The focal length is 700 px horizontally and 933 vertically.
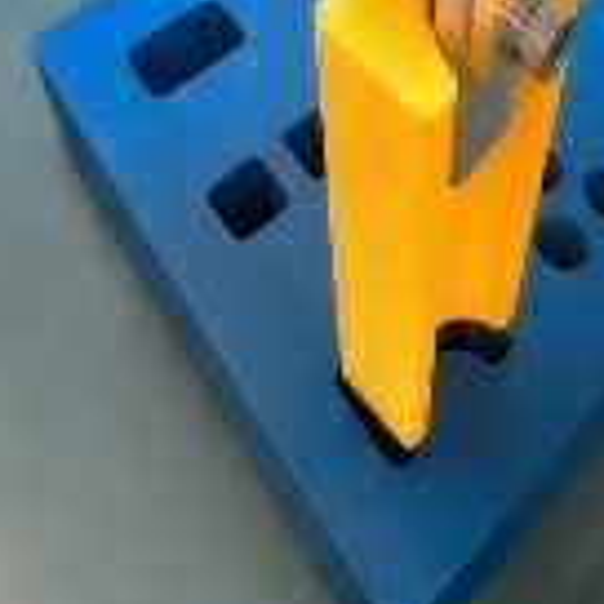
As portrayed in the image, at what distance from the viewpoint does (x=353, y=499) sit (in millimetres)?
195

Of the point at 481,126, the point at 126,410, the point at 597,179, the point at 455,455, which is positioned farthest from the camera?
the point at 126,410

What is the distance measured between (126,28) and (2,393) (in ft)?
0.382

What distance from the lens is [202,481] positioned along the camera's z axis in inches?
10.05

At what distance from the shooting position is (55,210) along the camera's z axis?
315 millimetres

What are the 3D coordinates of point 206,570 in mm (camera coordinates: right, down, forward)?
(-31, 67, 242)

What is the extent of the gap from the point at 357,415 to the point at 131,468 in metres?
0.094

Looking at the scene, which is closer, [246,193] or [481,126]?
[481,126]

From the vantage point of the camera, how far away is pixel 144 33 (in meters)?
0.284

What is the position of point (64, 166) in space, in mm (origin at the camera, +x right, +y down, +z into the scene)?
(-107, -47, 327)

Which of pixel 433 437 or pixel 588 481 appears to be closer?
pixel 433 437

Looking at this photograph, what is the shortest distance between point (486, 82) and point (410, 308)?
46mm

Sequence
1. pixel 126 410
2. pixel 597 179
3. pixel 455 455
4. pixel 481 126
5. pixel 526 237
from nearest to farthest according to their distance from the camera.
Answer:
pixel 481 126, pixel 526 237, pixel 455 455, pixel 597 179, pixel 126 410

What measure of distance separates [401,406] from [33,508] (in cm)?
14.6

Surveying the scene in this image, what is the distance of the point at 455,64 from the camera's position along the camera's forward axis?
0.115 metres

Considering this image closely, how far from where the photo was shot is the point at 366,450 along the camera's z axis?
0.660 feet

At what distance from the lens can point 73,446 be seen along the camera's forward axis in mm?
265

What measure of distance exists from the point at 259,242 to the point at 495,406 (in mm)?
87

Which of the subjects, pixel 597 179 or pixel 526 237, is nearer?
pixel 526 237

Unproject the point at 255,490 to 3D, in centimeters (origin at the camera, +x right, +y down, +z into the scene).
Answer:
(-1.6, 5.0, 25.2)

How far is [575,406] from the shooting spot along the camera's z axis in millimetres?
201

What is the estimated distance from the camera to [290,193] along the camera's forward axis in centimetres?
24.4

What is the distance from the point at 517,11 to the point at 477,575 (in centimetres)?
14.5
